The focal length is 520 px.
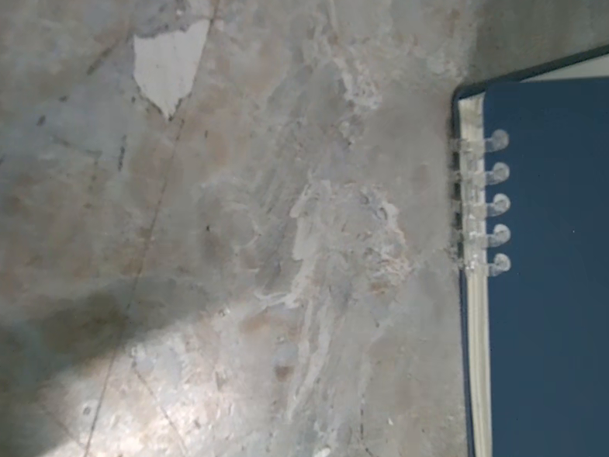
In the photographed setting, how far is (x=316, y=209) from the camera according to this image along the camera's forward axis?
0.142 metres

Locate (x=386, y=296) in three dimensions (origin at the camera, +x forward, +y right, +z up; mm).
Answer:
(166, 25, -20)

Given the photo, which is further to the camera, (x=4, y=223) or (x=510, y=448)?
(x=510, y=448)

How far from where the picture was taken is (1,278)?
9.5 cm

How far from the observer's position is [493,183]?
6.86 inches

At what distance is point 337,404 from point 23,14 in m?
0.125

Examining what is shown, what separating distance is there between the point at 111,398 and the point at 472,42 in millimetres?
146

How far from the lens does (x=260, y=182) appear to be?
0.129 m

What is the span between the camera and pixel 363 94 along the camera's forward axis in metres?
0.147

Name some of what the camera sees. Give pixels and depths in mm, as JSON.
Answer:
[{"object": "paper scrap", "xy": [166, 72], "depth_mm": 110}, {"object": "spiral binding", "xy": [480, 195], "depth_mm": 178}]

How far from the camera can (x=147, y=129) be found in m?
0.109

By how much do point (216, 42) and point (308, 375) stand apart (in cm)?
8.7

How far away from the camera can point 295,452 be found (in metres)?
0.150

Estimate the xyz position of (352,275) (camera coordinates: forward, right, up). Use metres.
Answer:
(0.154, 0.013, -0.013)

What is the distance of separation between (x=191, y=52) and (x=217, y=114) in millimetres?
14

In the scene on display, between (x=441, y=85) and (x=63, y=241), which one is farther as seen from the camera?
(x=441, y=85)

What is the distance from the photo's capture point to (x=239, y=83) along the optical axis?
0.399ft

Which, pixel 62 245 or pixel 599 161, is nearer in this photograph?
pixel 62 245
